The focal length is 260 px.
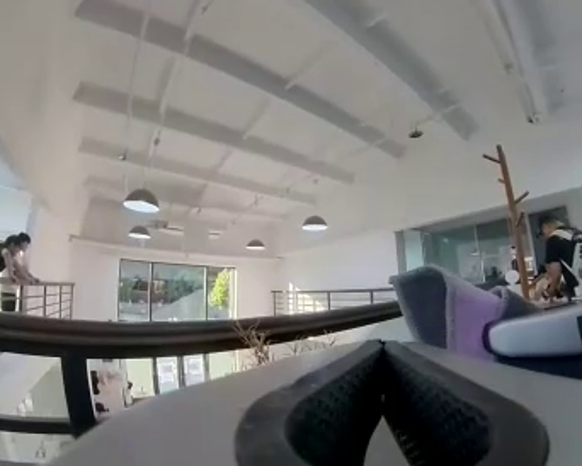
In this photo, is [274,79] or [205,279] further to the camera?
[205,279]

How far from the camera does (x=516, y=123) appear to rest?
2.890 metres

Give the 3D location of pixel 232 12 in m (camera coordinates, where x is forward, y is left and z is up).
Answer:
(2.384, 0.814, 2.345)

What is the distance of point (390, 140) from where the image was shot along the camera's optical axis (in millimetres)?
4475

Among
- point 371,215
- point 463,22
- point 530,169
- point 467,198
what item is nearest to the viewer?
point 463,22

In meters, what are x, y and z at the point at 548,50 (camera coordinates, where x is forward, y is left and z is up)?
(1.549, -2.789, 2.188)

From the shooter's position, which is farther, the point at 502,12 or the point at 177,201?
the point at 177,201

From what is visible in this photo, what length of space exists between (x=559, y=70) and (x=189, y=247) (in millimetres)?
8552

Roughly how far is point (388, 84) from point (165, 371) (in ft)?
29.248

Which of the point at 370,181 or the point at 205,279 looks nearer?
the point at 370,181

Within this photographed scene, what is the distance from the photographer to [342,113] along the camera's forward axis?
3993 mm

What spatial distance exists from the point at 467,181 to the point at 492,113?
128.8 cm

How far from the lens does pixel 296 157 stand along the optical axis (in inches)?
210.57

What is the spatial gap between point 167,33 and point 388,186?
4637 millimetres

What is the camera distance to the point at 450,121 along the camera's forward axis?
329.2cm

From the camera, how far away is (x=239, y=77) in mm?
3179

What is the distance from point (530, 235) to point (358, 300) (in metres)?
3.908

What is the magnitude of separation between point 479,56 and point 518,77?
1.867 ft

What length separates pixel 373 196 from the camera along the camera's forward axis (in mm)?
5489

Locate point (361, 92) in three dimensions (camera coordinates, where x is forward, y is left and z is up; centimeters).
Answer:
(341.1, -94.1, 209.3)

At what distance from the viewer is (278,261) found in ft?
27.497

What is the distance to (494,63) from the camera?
7.020ft

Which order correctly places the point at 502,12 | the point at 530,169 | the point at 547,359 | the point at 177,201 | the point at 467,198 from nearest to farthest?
the point at 547,359
the point at 502,12
the point at 530,169
the point at 467,198
the point at 177,201
